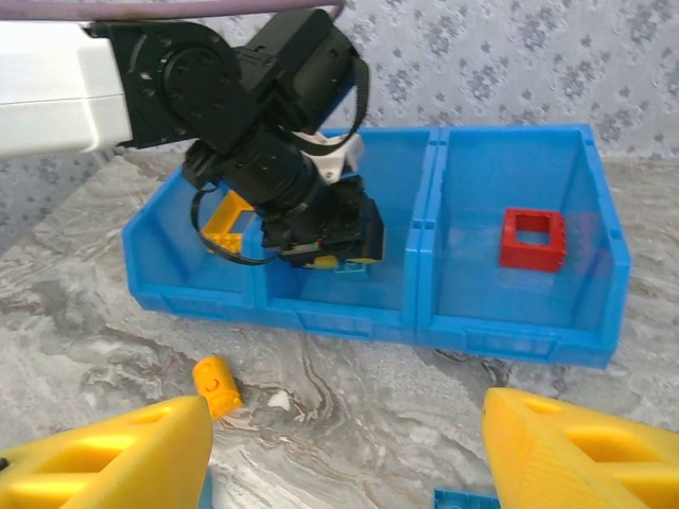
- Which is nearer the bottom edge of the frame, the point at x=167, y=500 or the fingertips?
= the point at x=167, y=500
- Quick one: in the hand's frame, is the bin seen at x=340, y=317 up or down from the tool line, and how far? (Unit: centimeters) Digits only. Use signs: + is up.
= -14.0
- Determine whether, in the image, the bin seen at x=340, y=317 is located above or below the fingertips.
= above
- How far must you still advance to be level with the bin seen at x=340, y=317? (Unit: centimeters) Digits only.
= 24.7
